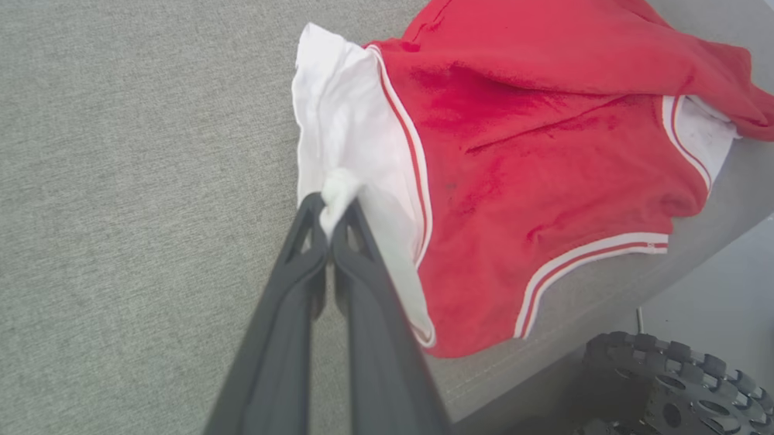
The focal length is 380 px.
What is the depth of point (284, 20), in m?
0.27
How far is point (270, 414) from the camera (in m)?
0.05
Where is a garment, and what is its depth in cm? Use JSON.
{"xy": [561, 113], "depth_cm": 26.5}
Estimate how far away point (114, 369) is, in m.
0.18
